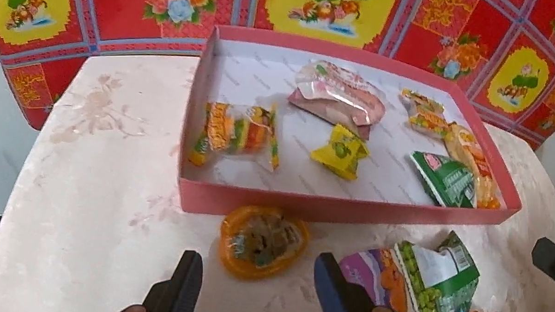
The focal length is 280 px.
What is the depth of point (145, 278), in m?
0.13
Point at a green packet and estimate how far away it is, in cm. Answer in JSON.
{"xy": [441, 277], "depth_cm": 12.2}
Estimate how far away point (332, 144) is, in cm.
18.0
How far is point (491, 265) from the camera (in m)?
0.17
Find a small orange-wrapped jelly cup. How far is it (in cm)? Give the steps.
Location: (261, 242)
Opposite edges: (219, 242), (307, 242)
Size in the image = 307 - 219 = 88 px
Physical size ≈ 4.6 cm
Depth = focal length * physical size / size in the image = 280 * 4.6 / 88 = 14.6 cm
